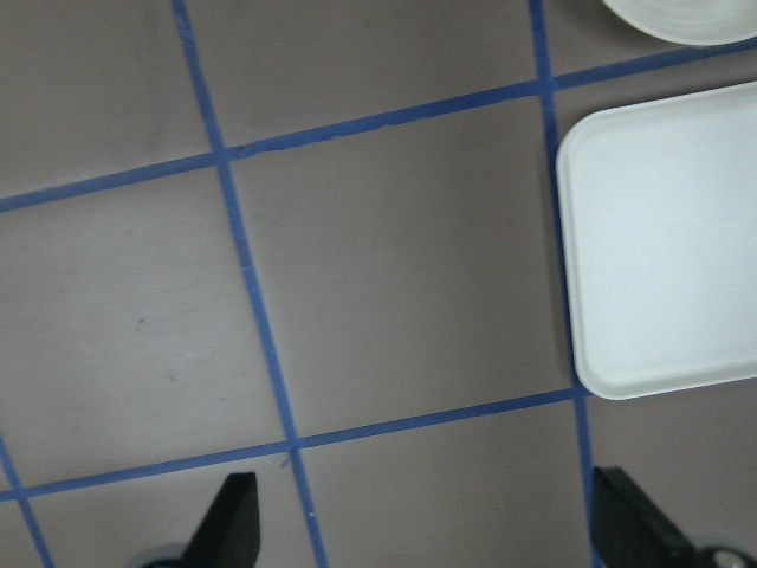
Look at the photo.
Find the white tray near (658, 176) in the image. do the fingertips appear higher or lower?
The fingertips are lower in the image.
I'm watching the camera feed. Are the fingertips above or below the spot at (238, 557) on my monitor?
In the picture, the fingertips are above the spot at (238, 557).
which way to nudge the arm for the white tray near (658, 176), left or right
I'm going with right.
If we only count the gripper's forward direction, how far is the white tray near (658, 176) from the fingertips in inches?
10.2 inches more.
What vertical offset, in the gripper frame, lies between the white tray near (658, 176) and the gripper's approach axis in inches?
You need 4.3 inches up.
